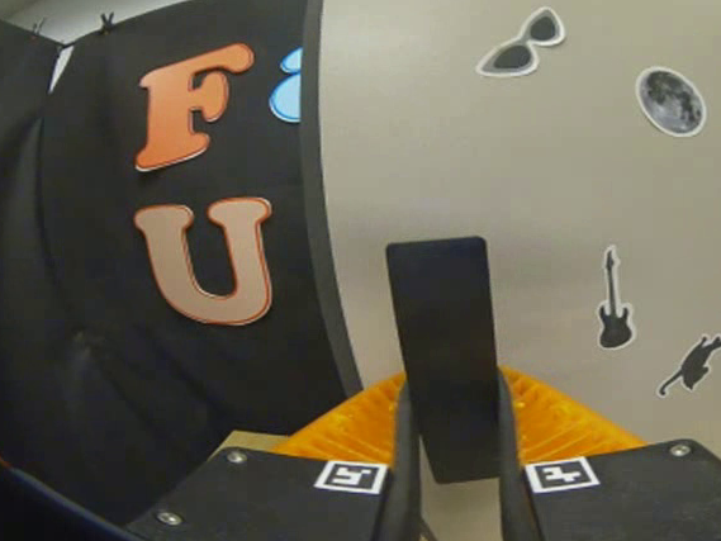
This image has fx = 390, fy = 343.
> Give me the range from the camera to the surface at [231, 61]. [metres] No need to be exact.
Around 0.59 metres.
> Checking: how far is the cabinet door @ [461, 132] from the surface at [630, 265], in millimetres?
Around 112 millimetres.
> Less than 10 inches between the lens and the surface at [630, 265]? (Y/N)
Y.
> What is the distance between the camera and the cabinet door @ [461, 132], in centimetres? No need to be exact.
Around 15 centimetres.
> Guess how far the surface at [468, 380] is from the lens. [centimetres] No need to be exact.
Around 13 centimetres.
